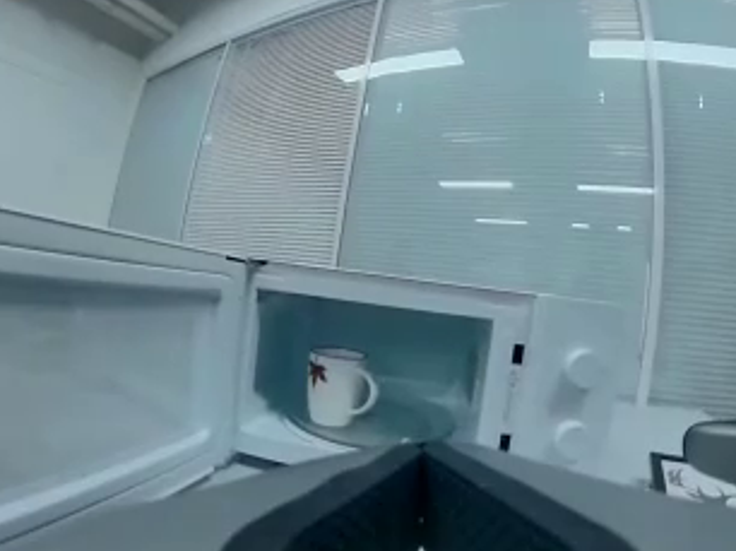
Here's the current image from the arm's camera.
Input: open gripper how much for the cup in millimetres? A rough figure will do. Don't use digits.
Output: Eighty-nine millimetres
